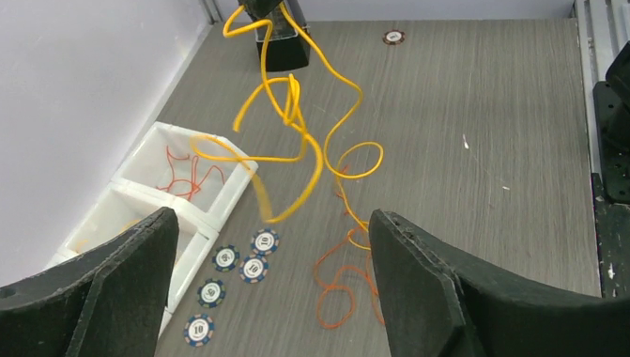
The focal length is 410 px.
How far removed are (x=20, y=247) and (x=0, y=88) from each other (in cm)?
23.1

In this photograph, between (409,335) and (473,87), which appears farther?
(473,87)

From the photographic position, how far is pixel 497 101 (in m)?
0.632

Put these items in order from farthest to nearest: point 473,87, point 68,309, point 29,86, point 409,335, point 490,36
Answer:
point 490,36 > point 473,87 > point 29,86 > point 409,335 > point 68,309

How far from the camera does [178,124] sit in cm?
74.2

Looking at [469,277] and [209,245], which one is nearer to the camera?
[469,277]

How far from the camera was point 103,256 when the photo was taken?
9.4cm

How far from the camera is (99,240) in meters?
0.577

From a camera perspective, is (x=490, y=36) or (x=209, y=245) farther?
(x=490, y=36)

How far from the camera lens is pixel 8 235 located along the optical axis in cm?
55.1

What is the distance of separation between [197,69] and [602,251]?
73.6 centimetres

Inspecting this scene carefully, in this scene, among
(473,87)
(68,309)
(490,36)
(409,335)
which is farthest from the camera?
(490,36)

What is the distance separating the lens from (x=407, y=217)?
553 mm

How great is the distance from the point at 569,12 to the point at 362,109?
1.398 feet

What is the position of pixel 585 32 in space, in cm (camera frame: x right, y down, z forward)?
(43.6, -23.6, 67.5)

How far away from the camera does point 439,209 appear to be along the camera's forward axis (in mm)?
552

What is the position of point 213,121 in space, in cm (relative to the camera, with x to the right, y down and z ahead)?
(-18.6, -10.4, 72.9)

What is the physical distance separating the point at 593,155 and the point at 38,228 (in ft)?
2.622

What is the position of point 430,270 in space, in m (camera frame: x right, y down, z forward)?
(0.026, 0.021, 0.095)

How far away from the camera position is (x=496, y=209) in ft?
1.764

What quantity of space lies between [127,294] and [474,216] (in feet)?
1.666

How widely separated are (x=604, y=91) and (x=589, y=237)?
22.8 cm

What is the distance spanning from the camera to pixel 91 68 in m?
0.647
